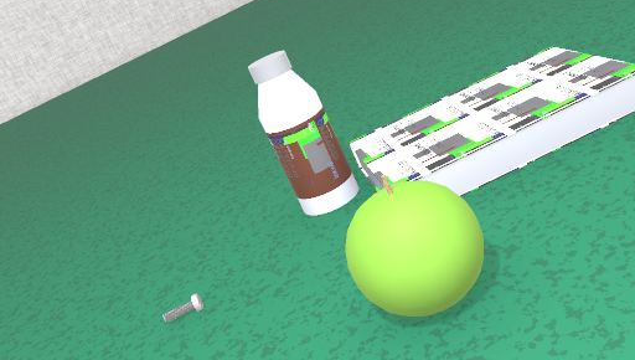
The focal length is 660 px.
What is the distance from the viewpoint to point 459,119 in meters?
0.487

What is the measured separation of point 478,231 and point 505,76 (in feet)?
0.830

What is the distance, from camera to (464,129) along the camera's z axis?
466 mm

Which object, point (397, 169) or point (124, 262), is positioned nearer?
point (397, 169)

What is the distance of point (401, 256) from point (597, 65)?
0.263 metres

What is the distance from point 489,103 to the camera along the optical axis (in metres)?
0.491

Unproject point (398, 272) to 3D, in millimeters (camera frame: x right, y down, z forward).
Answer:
(37, 42, 303)

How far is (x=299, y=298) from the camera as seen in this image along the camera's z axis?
1.331 feet

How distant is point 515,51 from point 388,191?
0.411 m

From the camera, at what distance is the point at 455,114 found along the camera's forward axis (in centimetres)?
50.0

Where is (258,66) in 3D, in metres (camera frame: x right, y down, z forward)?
(-0.043, -0.082, 0.472)

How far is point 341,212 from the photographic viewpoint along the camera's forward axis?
49.2 cm

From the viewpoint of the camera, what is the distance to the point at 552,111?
429 millimetres

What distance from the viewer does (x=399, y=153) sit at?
0.478 m

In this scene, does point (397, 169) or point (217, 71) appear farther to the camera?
point (217, 71)

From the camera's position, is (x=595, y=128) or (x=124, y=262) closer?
(x=595, y=128)

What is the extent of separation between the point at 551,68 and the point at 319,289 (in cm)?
25.6
